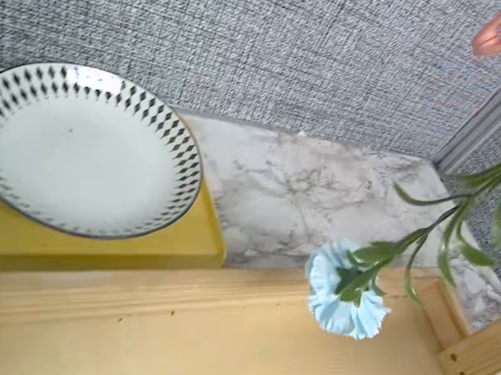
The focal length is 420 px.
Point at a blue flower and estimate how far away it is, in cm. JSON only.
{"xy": [343, 317], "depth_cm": 30.5}
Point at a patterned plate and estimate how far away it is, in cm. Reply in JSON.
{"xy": [77, 147], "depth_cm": 41.1}
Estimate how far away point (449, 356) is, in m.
0.512
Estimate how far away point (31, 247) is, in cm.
34.1
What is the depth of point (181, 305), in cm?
37.3
